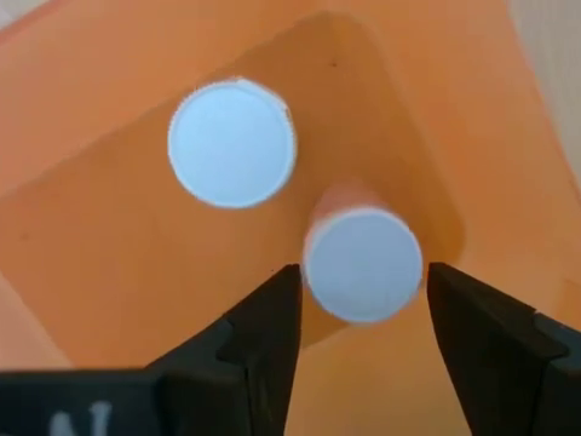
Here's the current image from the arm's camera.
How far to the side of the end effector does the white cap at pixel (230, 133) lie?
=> 0.032 meters left
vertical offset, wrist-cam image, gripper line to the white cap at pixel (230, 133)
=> 0.043 meters up
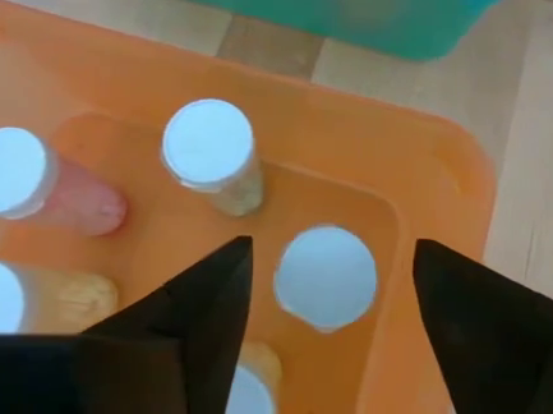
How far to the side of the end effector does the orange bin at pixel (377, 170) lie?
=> 0.021 meters right
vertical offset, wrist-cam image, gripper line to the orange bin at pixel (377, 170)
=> 0.007 meters up
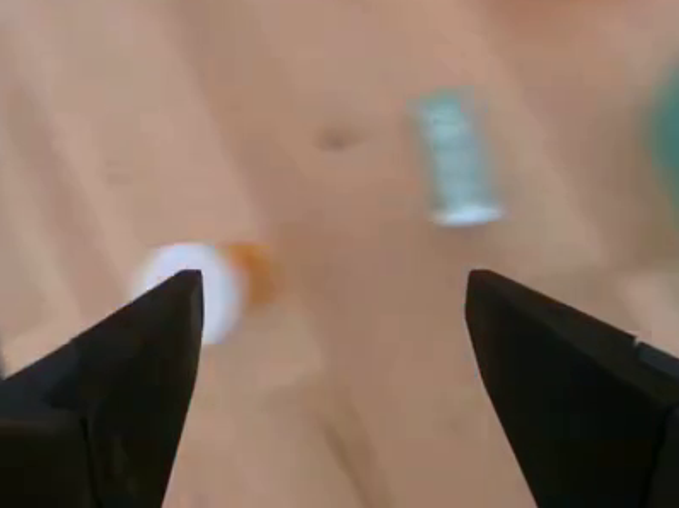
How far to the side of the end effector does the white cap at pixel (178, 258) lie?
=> 0.061 meters left
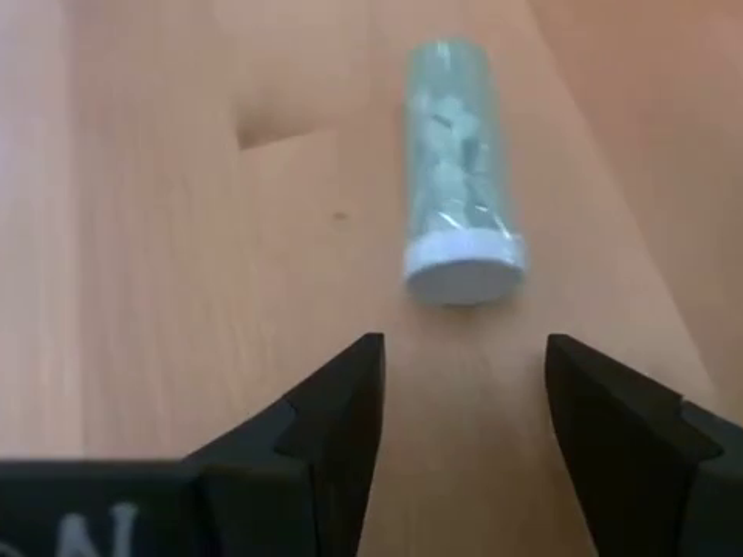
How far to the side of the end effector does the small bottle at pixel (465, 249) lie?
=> 0.003 meters left
